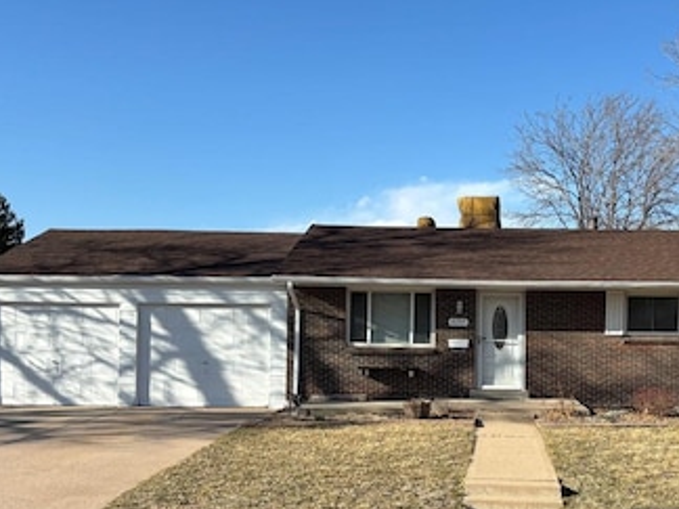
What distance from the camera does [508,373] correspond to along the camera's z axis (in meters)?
18.4

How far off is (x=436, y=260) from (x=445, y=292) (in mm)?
1006

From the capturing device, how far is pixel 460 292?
731 inches

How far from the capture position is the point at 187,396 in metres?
19.8

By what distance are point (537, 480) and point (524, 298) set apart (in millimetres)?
8992

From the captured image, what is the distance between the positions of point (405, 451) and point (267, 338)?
315 inches

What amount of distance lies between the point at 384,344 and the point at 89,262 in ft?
23.9

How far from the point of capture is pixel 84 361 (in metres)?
20.2

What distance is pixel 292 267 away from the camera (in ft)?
63.1

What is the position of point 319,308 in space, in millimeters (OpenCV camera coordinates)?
(-393, 1155, 18807)

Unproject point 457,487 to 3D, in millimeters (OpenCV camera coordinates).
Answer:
(1325, 2615, 9746)

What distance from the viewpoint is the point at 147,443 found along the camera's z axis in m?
13.6

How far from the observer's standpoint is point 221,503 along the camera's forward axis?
9.16 m

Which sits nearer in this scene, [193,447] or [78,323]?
[193,447]

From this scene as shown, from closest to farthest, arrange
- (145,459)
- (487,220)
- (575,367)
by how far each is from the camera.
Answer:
(145,459), (575,367), (487,220)

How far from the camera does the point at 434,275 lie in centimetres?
1835

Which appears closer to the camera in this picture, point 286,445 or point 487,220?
point 286,445

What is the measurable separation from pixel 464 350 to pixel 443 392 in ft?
3.21

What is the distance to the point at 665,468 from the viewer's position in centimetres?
1072

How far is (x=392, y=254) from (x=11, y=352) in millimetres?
8649

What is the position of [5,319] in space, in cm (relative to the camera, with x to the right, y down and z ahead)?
(-727, 149, 2061)

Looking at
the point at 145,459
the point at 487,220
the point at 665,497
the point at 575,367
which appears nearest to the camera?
the point at 665,497

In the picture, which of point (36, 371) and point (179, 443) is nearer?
point (179, 443)
